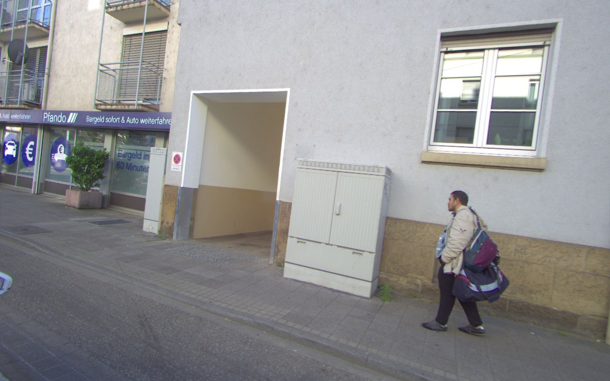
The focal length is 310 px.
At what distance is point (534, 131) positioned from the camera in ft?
14.1

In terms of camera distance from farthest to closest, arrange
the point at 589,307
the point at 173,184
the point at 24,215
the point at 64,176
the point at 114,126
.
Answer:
1. the point at 64,176
2. the point at 114,126
3. the point at 24,215
4. the point at 173,184
5. the point at 589,307

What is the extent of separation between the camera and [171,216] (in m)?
6.77

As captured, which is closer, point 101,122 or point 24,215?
point 24,215

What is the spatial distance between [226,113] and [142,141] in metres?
5.17

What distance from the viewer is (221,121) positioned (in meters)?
7.56

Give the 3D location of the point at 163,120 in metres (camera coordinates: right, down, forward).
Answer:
(-3.77, -2.00, 8.26)

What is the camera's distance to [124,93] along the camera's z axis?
31.7ft

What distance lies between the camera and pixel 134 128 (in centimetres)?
874

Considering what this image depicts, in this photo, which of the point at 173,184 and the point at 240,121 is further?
the point at 240,121

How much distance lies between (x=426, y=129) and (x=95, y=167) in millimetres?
9223

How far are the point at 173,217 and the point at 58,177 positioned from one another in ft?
24.6

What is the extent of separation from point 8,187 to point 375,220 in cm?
1515

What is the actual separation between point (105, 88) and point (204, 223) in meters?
5.89

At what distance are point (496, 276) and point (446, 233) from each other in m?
0.69

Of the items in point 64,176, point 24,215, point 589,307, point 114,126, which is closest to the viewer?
point 589,307

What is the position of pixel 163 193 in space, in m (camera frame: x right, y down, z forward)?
(-3.12, -0.12, 6.87)

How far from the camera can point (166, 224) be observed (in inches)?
269

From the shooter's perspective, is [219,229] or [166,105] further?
[166,105]

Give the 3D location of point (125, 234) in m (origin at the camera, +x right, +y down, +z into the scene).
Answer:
(-3.93, 0.74, 6.84)

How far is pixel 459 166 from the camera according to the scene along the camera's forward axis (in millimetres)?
4506

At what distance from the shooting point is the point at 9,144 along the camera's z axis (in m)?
12.5

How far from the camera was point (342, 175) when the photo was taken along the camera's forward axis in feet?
15.3
